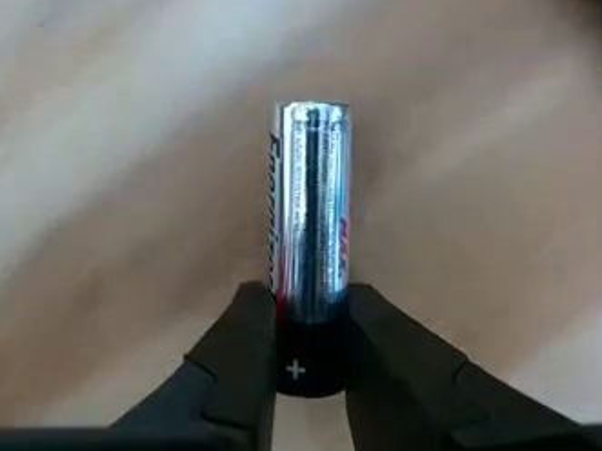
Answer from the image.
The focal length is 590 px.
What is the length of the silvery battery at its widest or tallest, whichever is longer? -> 0.046 m
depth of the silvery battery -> 0.089 m
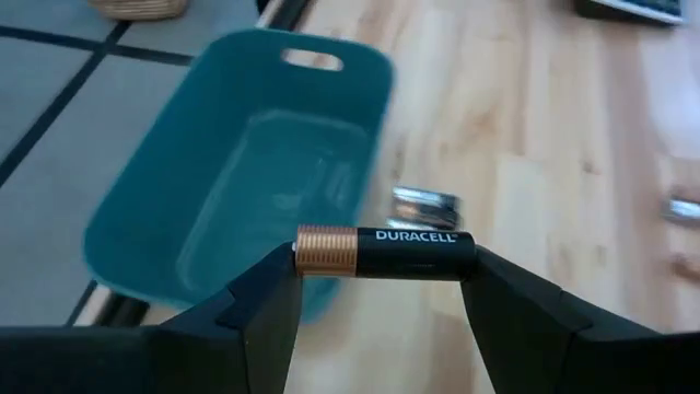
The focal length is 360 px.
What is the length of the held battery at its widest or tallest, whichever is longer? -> 0.048 m
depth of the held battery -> 0.092 m
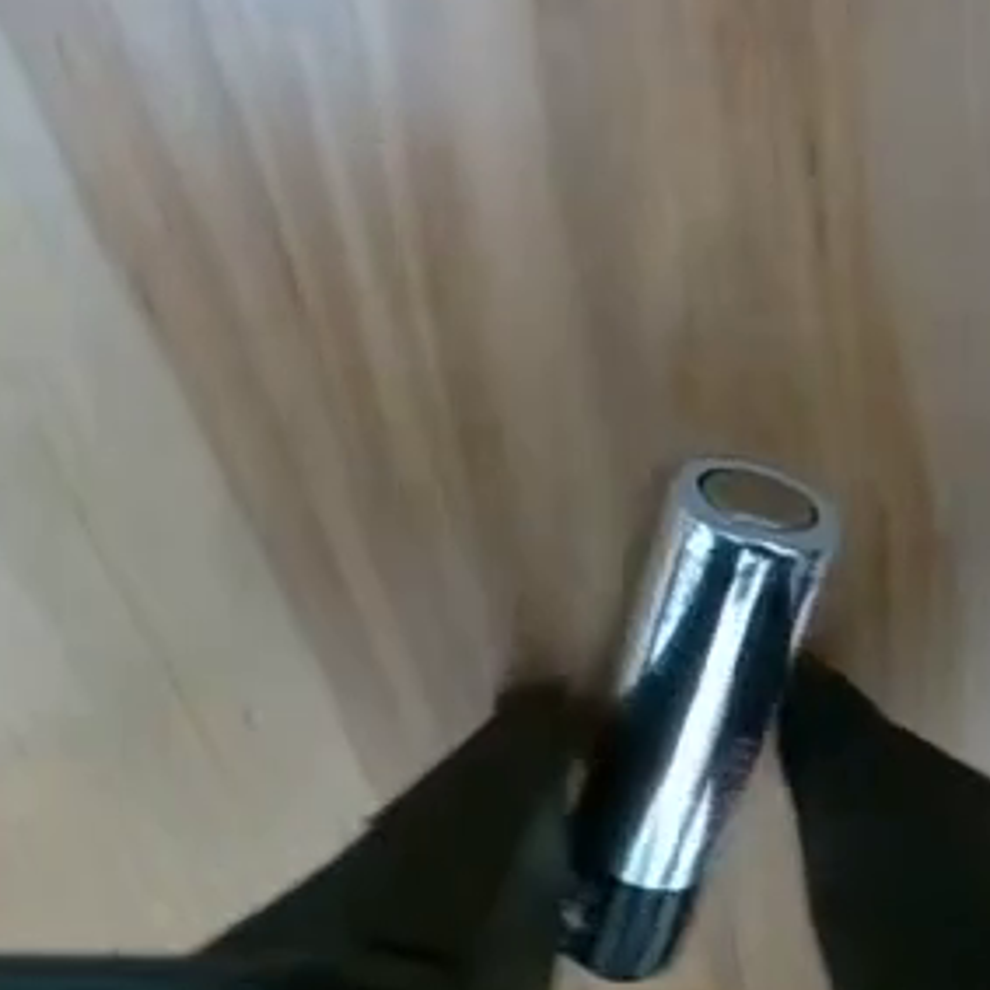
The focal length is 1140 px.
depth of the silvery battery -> 0.081 m
